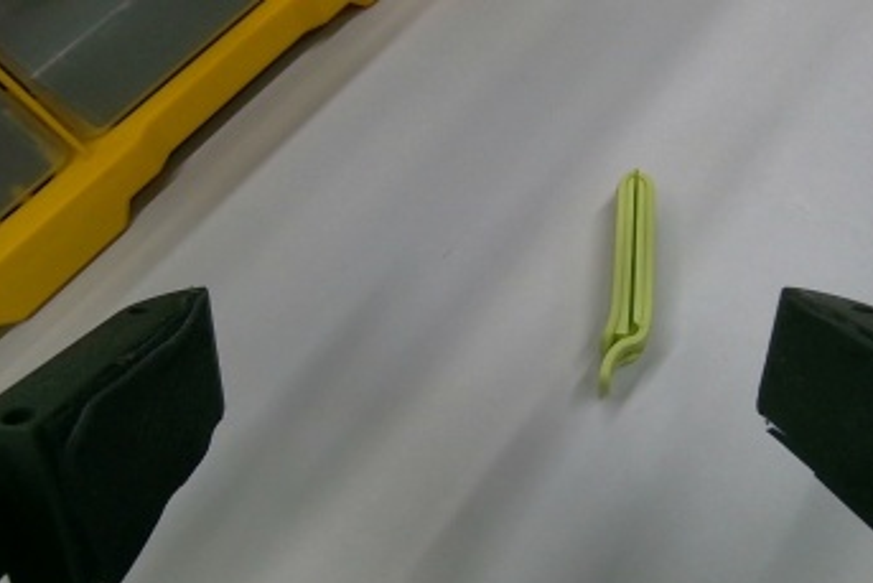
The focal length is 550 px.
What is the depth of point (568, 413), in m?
0.145
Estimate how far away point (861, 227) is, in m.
0.153
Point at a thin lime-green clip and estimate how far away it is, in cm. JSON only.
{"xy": [627, 332], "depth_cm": 14.0}
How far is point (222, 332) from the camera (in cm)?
18.0
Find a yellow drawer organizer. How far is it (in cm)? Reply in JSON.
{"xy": [69, 87], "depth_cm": 18.7}
